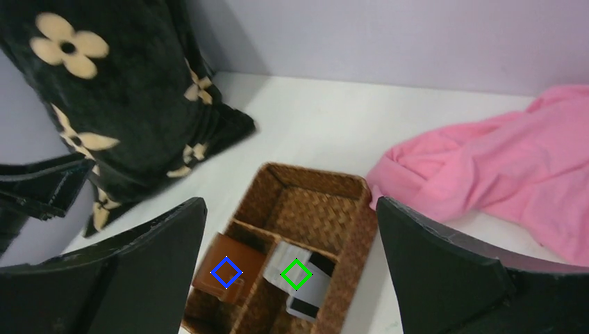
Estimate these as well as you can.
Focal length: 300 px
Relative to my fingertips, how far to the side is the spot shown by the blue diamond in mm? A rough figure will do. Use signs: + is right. -91
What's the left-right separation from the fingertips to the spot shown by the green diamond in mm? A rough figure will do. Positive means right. +6
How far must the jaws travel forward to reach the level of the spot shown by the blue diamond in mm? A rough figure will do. 70
